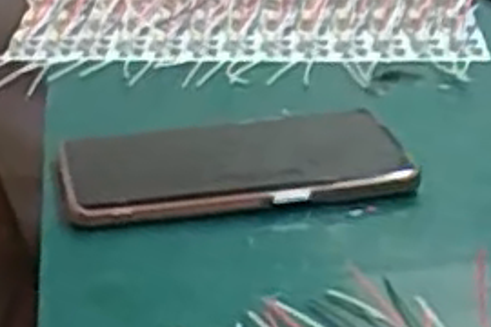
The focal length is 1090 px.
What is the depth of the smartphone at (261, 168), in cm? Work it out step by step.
Edge pixels: (58, 184), (404, 147)
True span across the view ≈ 16.7 cm
Span in pixels = √((404 − 58)² + (184 − 147)²) = 348 px
Distance from the camera = focal length × true span ÷ span in pixels = 1090 × 16.7 ÷ 348 = 52.3 cm
